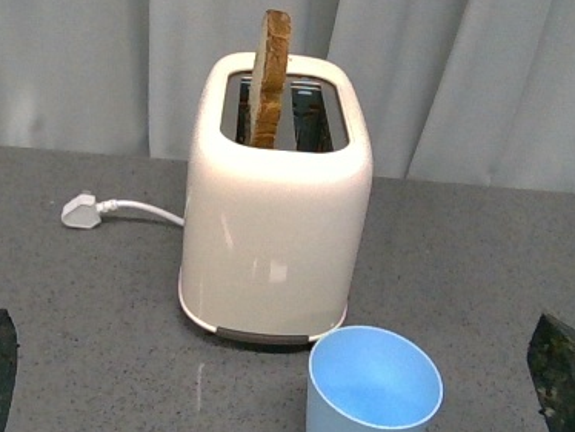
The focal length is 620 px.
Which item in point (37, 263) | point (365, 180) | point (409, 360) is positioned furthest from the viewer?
point (37, 263)

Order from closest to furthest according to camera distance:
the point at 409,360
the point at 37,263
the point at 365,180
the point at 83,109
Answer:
1. the point at 409,360
2. the point at 365,180
3. the point at 37,263
4. the point at 83,109

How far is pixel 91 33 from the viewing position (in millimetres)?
642

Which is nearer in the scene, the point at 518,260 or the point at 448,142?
the point at 518,260

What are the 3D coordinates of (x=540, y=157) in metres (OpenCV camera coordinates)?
(0.286, -0.067, 0.740)

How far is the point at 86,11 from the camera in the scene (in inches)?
24.71

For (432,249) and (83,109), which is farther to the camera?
(83,109)

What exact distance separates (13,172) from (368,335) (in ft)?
1.50

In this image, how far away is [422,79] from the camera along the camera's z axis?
0.69 m

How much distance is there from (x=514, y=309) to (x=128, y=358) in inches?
13.42

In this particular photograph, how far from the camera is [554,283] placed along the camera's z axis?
2.006ft

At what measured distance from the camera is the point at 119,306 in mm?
498

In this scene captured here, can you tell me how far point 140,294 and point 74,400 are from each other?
120mm

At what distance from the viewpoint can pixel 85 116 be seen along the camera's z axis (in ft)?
2.28

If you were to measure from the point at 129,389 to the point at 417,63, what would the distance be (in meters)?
0.45

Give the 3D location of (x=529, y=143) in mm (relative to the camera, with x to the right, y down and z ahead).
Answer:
(271, -82, 731)

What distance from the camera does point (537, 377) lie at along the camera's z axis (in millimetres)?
102

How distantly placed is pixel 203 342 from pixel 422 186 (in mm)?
366

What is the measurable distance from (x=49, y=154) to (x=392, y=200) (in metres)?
0.40

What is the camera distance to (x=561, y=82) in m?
0.69

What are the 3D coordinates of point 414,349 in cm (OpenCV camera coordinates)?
(7.7, 8.3, 39.2)

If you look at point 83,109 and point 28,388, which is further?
point 83,109

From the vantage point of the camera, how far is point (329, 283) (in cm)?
45.2
